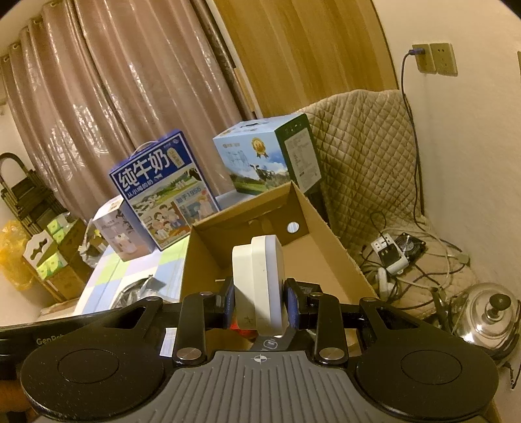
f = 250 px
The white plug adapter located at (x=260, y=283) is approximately 1.0 inches in width.
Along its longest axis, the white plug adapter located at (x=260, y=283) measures 2.2 inches.
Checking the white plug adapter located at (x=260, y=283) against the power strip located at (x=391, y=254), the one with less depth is the white plug adapter.
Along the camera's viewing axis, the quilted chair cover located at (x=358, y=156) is 28.9 inches out.
